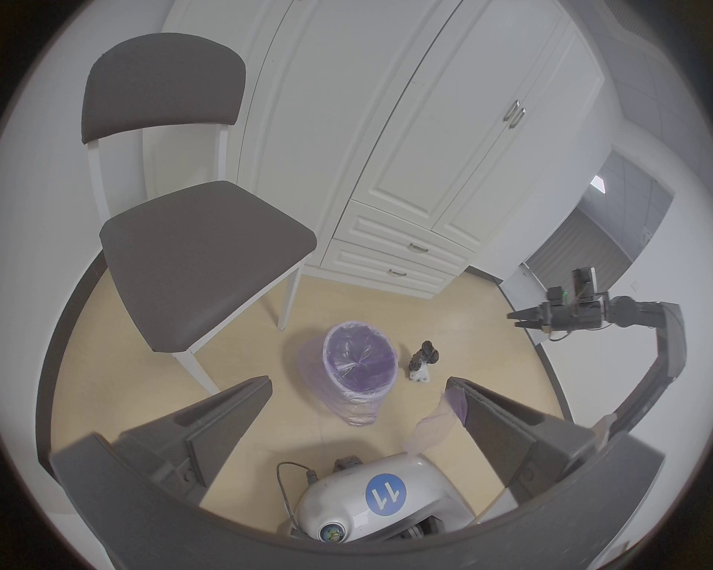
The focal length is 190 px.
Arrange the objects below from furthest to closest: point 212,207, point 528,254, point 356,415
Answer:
1. point 528,254
2. point 356,415
3. point 212,207

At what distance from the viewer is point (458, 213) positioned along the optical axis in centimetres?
76.8

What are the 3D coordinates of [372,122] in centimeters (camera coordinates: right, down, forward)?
(5.1, -49.7, 47.6)

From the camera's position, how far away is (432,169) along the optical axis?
0.61 meters

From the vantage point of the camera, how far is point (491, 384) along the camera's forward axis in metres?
0.99

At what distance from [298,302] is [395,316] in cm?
52.0

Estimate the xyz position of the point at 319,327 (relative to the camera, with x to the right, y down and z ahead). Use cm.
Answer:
(-15.4, 17.4, 78.9)

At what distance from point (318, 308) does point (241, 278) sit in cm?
58.4

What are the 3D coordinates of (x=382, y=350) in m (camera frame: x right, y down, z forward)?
(0.084, 0.203, 0.586)

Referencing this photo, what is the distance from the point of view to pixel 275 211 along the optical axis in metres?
0.44

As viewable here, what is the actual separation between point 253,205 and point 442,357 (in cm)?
108.6

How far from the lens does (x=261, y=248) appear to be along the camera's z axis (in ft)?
1.11

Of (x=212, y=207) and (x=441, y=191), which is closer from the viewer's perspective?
(x=212, y=207)

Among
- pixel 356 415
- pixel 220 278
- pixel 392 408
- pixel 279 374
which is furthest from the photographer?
pixel 392 408

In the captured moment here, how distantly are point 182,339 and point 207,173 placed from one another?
0.61 m

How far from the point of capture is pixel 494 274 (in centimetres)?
210.2

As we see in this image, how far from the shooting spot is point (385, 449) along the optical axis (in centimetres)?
55.3

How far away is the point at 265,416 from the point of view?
19.28 inches

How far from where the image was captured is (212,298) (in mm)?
235

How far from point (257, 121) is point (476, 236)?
41.16 inches

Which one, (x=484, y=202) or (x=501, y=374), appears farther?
(x=501, y=374)

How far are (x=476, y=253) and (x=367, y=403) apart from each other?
97.4cm

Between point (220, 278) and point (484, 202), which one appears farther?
point (484, 202)
